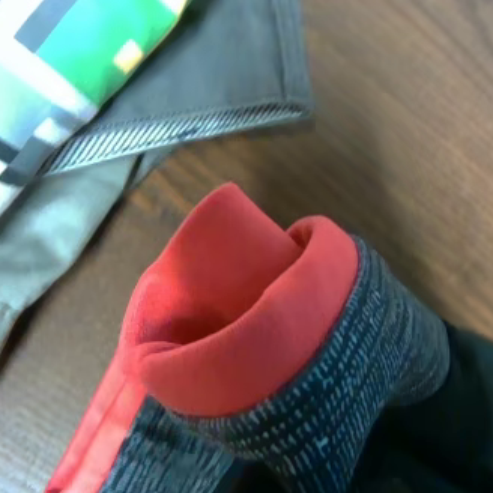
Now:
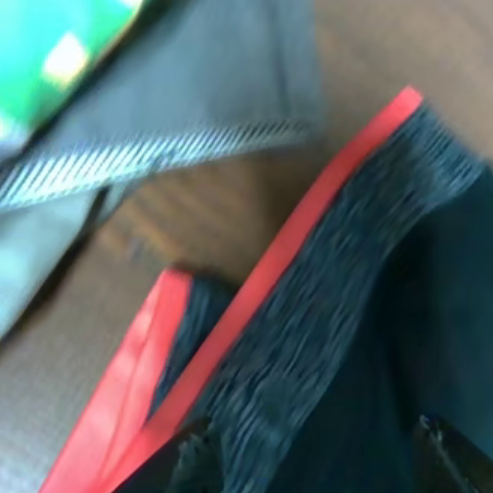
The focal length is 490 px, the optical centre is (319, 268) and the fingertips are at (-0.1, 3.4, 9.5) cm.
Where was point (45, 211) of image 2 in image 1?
[96, 174]
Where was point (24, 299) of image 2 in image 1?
[82, 242]
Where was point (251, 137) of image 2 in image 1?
[255, 118]
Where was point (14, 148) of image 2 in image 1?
[84, 123]
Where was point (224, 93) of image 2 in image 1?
[236, 82]
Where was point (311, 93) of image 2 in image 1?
[302, 82]
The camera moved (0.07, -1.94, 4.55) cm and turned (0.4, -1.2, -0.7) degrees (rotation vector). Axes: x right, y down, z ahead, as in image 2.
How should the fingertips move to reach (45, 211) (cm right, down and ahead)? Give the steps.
Same point in image 1: (96, 174)
Lens distortion: small
With the camera's turn undone = (96, 174) rotated by (-0.4, 1.2, 0.7) degrees = (110, 176)
Disparity in x = 110 - 45 = 65 px
Pixels from centre = 110 - 319 = -209 px
Depth = (focal length × move right - pixels from centre × move ahead) / disparity = (490 × 0.07 - (-209) × 4.55) / 65 = (34.3 - (-950.95)) / 65 = 985.25 / 65 = 15.2 cm
Right of the camera = (x - centre x) × depth / focal length = (45 - 319) × 15.2 / 490 = -8.5 cm
Down from the camera = (y - centre y) × depth / focal length = (211 - 268) × 15.2 / 490 = -1.8 cm
Offset = (right, down, depth) - fingertips = (-8.5, -1.8, 15.2) - (-0.1, 3.4, 9.5) = (-8.4, -5.2, 5.7) cm
Is that point where the fingertips would close? no
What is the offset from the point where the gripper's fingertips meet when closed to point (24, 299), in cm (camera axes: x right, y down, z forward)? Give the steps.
Same point in image 1: (82, 242)
Lens distortion: small
With the camera's turn undone = (82, 242) rotated by (-0.4, 1.2, 0.7) degrees = (95, 243)
Disparity in x = 95 - 24 = 71 px
Pixels from centre = 95 - 319 = -224 px
Depth = (focal length × move right - pixels from centre × move ahead) / disparity = (490 × 0.07 - (-224) × 4.55) / 71 = (34.3 - (-1019.2)) / 71 = 1053.5 / 71 = 14.8 cm
Right of the camera = (x - centre x) × depth / focal length = (24 - 319) × 14.8 / 490 = -8.9 cm
Down from the camera = (y - centre y) × depth / focal length = (299 - 268) × 14.8 / 490 = 0.9 cm
Offset = (right, down, depth) - fingertips = (-8.9, 0.9, 14.8) - (-0.1, 3.4, 9.5) = (-8.8, -2.5, 5.3) cm
Is that point where the fingertips would close? no
